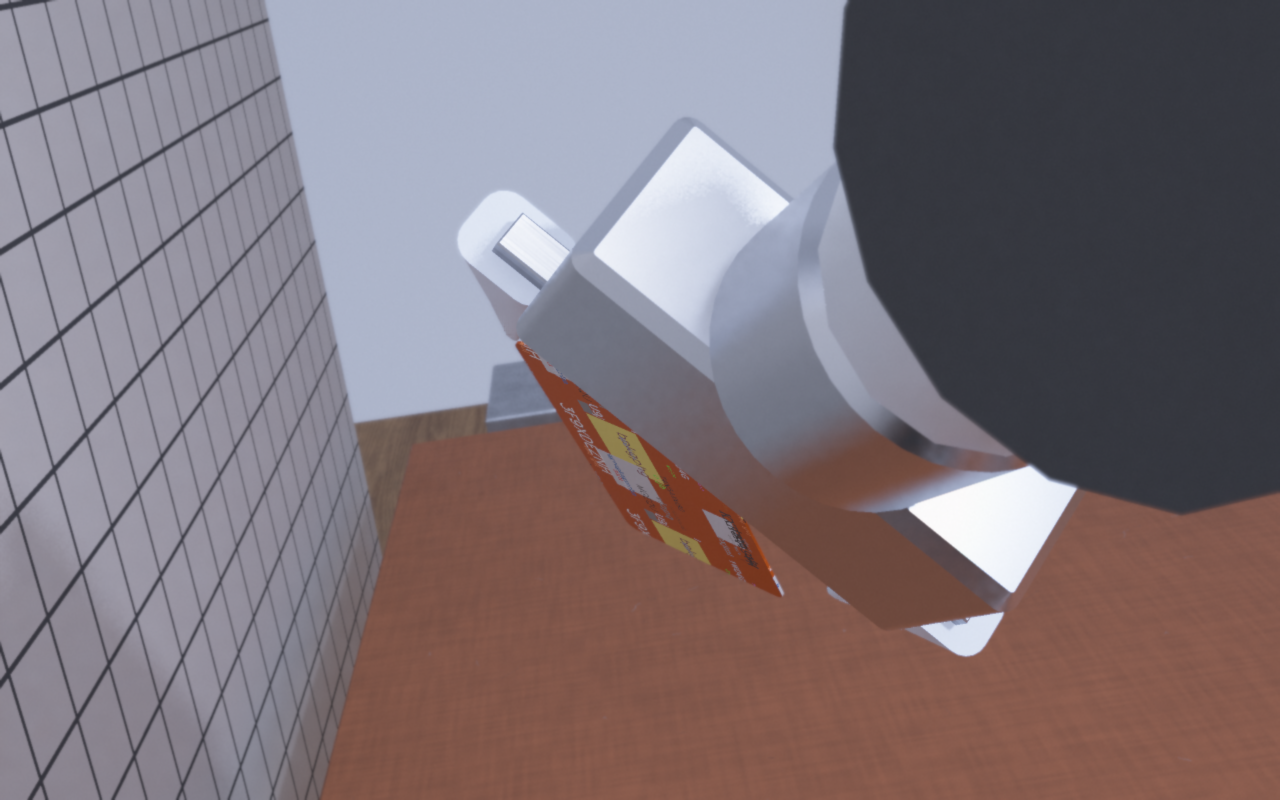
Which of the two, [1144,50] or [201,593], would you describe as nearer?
[1144,50]

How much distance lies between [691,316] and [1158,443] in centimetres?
12.5

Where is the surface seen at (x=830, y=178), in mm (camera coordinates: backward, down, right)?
(-222, -33, 28)

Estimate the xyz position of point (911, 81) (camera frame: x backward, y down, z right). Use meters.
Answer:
(-0.151, -0.032, 0.027)

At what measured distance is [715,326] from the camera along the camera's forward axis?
25.3 cm

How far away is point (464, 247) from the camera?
312mm

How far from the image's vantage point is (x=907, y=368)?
20.1cm

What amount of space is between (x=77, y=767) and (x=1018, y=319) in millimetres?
528

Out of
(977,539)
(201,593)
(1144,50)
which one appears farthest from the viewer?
(201,593)

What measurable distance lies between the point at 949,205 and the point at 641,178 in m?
0.117

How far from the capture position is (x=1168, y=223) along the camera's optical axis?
0.133m

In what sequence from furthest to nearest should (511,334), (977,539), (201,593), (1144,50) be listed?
1. (201,593)
2. (511,334)
3. (977,539)
4. (1144,50)

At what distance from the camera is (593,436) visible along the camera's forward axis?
0.382 m

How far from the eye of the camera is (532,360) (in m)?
0.365

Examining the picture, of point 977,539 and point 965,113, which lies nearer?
point 965,113

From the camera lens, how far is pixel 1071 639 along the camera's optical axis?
2.685 ft

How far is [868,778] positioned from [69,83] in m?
0.495

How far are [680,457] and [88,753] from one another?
39.7 centimetres

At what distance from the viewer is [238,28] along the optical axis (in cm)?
106.5

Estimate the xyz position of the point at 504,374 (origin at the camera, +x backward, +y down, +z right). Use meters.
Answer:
(-2.881, -0.049, -0.259)

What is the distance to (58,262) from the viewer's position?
0.647 m

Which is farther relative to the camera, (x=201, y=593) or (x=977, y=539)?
(x=201, y=593)

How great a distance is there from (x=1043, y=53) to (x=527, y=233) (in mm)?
183
